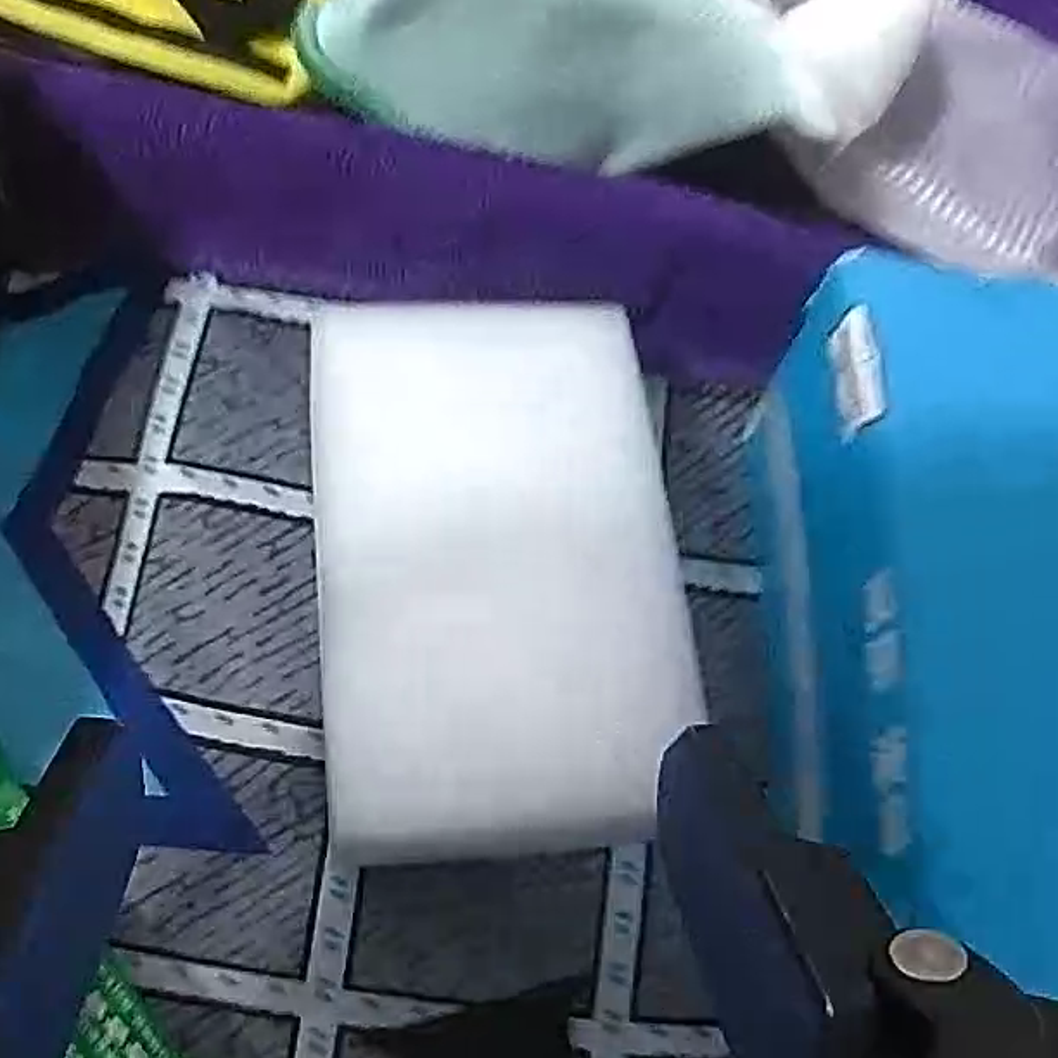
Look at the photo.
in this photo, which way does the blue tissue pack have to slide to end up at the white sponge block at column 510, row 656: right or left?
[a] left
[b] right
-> [a] left
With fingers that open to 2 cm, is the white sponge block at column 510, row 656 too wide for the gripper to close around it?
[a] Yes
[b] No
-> [a] Yes
